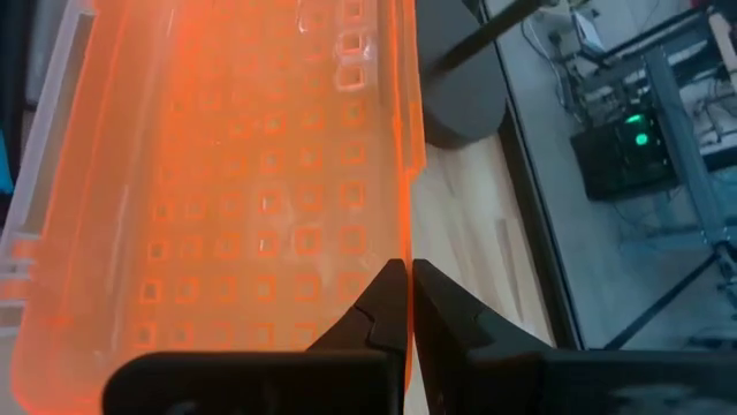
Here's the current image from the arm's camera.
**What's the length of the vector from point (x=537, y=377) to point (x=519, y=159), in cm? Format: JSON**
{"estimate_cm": 37.4}

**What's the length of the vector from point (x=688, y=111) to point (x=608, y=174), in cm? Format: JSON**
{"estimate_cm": 55.1}

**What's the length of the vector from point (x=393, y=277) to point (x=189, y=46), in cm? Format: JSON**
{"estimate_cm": 16.9}

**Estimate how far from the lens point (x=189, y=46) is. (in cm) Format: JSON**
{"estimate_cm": 18.7}

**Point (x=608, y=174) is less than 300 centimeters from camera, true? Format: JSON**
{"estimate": true}

